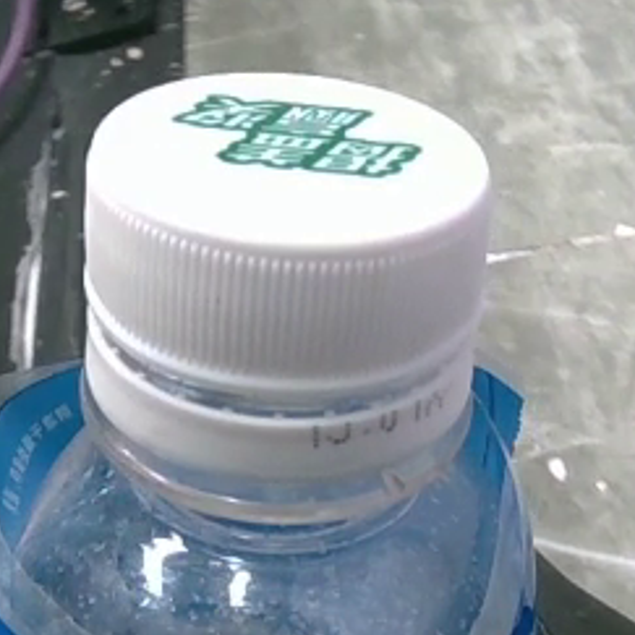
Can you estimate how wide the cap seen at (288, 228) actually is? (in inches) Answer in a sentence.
The physical width of the cap seen at (288, 228) comes out to 1.0 inches.
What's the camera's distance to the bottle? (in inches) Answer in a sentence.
From the lens, the bottle is about 3.0 inches away.
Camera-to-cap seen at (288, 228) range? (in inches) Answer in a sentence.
Seen from the camera, the cap seen at (288, 228) lies at a depth of 2.5 inches.
